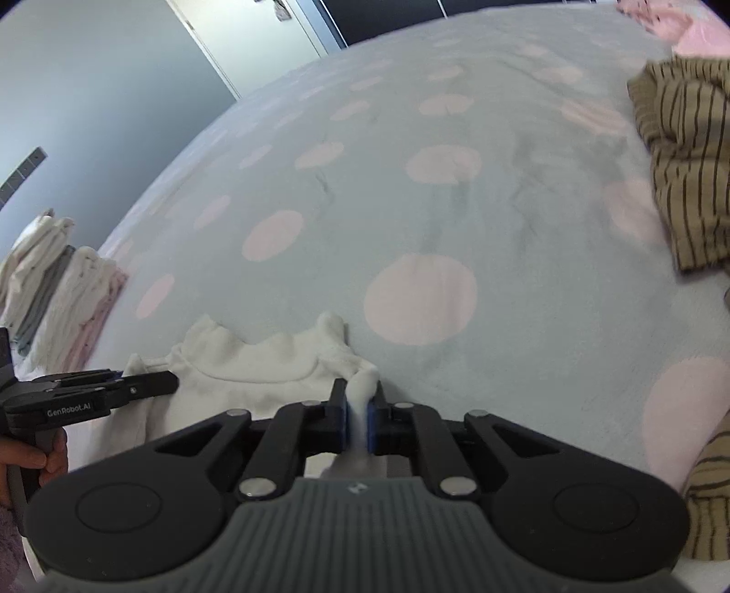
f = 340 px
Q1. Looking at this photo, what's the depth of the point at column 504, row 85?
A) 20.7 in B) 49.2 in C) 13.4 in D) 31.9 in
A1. C

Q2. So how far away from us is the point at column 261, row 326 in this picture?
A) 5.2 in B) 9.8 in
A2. B

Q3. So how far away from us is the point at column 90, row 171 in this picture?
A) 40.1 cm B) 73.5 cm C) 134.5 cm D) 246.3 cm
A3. C

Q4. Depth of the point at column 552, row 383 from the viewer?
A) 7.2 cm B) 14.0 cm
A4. B

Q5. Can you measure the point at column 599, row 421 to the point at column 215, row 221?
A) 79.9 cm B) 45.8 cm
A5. B

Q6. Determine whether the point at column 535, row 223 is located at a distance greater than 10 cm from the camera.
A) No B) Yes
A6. B

